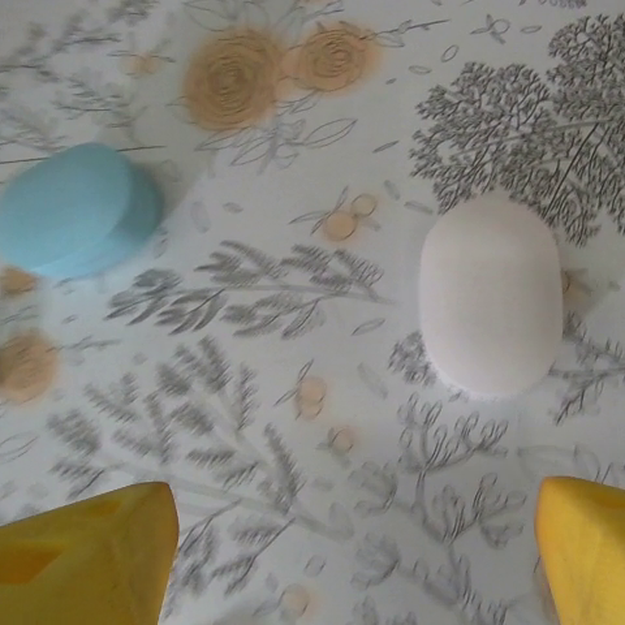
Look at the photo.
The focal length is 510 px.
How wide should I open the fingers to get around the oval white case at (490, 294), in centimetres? 4.1
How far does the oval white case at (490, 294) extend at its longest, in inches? 2.3
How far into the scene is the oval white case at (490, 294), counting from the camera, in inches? 5.7
